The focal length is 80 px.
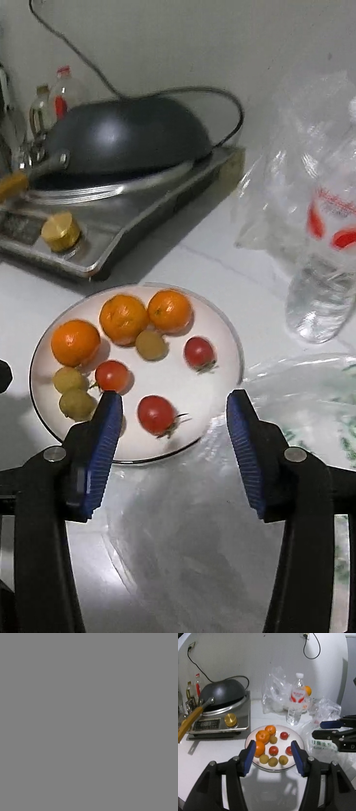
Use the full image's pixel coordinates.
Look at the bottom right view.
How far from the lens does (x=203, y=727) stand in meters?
0.236

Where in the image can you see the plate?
(298,741)

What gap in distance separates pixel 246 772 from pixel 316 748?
271mm

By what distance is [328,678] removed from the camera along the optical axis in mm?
588

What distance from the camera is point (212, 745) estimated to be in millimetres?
255

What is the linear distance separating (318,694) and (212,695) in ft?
2.787

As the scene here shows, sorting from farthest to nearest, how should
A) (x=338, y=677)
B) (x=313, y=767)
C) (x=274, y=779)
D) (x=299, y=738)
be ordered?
(x=338, y=677)
(x=299, y=738)
(x=274, y=779)
(x=313, y=767)

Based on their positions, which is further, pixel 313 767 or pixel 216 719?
pixel 216 719

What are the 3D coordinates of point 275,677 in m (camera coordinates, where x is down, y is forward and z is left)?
(-0.208, 0.351, -0.038)

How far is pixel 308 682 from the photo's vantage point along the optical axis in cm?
61.0

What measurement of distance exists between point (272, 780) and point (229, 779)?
165mm

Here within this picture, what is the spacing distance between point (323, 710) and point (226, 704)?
436 millimetres

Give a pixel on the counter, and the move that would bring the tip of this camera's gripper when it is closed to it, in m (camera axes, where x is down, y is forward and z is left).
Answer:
(205, 756), offset (0.083, 0.081, 0.224)

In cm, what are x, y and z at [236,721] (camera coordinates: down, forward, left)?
(-0.2, 25.2, 9.5)

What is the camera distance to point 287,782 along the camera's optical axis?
16.6cm

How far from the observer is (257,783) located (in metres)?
0.165

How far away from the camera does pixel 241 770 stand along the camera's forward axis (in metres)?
0.066

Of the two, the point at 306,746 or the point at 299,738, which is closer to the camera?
the point at 306,746

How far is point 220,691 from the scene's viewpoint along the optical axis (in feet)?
1.058
